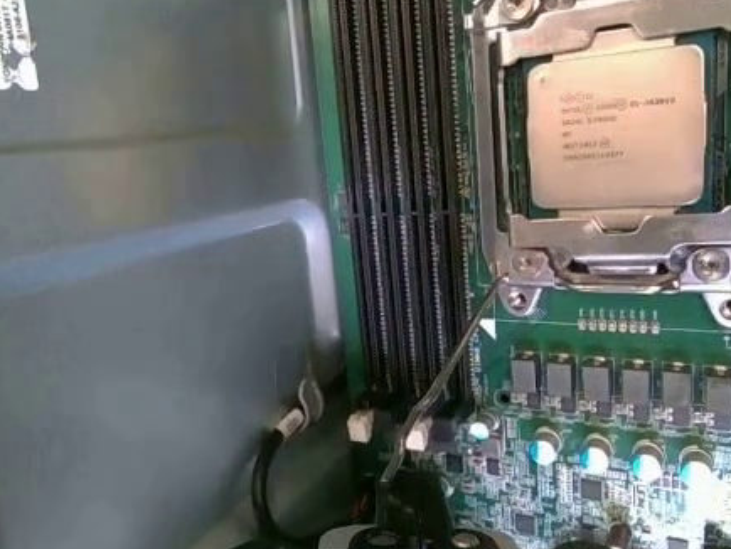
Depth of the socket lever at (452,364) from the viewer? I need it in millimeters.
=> 203 millimeters
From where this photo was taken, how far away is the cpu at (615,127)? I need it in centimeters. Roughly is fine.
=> 17 centimeters
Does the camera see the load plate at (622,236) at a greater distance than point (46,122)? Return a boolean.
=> true
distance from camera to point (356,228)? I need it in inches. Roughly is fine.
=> 9 inches
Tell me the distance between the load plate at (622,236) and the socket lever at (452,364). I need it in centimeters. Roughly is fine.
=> 6 centimeters
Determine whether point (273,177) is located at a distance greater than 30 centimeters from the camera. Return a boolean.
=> false
